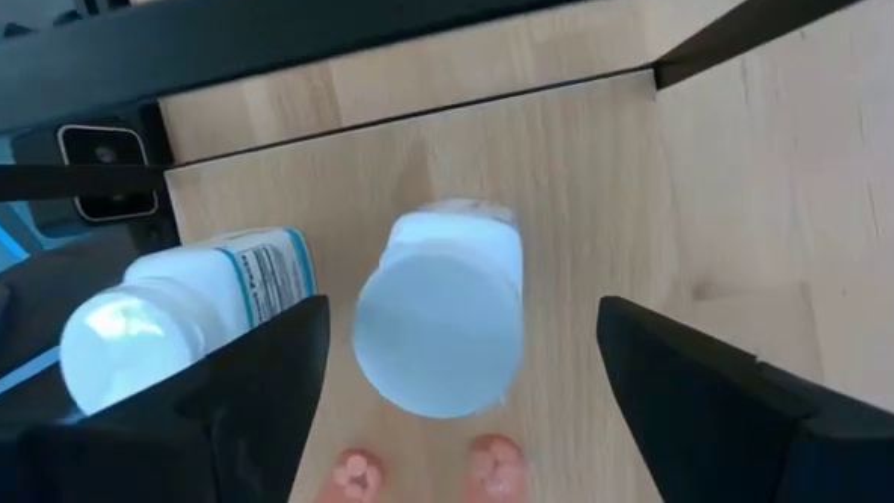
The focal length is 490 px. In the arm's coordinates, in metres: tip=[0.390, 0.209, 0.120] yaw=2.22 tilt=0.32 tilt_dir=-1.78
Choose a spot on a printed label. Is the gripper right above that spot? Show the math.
Printed label: at (268, 254)
Where the gripper would land: (471, 311)
Error right in the picture ≈ -0.075 m
Error up in the picture ≈ 0.002 m
Picture right, in the arm's axes = (cos(yaw), sin(yaw)) = (cos(2.22), sin(2.22)) = (-0.605, 0.797)
Picture up, in the arm's axes = (-sin(yaw), cos(yaw)) = (-0.797, -0.605)
Move = error right · picture right + error up · picture up = -0.075 · (-0.605, 0.797) + 0.002 · (-0.797, -0.605) = (0.044, -0.061) m
Goal = tip + move = (0.390, 0.209) + (0.044, -0.061) = (0.434, 0.148) m
Distance to move = √(0.044² + (-0.061)²) = 0.075 m
Lined up (within 0.02 m)? 0.075 ≥ 0.02, so no
